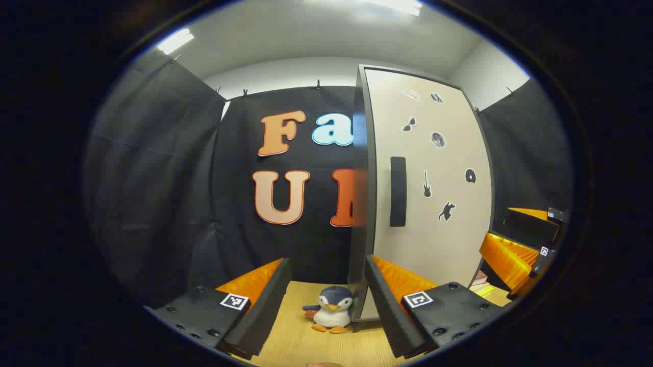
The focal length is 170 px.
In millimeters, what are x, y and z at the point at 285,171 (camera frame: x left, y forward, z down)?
(199, 807, -85)

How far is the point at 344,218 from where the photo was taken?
73.0cm

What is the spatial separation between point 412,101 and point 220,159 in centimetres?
96.1

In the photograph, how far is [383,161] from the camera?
1.044 ft

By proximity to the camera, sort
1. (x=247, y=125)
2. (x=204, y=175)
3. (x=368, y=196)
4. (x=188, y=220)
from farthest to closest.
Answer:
(x=247, y=125) > (x=204, y=175) > (x=188, y=220) > (x=368, y=196)

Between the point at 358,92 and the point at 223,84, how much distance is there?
3.998 ft

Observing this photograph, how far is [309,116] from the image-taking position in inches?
33.64

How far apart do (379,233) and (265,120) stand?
36.06 inches

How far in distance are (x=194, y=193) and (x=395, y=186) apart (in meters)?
0.887

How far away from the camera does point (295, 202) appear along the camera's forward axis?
2.552ft

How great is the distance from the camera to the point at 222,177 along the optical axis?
79.3 cm

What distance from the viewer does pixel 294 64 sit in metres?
0.956

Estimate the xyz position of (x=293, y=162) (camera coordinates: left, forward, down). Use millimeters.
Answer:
(160, 811, -135)

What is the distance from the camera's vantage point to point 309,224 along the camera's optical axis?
2.494ft

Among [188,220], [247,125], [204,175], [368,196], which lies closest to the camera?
[368,196]

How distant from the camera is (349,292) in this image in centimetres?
37.5

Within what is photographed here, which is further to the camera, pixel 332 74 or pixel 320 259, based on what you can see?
pixel 332 74

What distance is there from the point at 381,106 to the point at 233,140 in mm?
844

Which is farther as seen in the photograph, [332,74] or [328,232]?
[332,74]

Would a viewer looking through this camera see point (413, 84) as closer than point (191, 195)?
Yes

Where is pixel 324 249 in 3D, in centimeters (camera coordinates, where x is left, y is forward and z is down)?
(0.4, 73.8, 35.2)

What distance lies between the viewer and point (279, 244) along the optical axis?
0.770 meters

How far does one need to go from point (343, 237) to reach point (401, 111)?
0.634 m
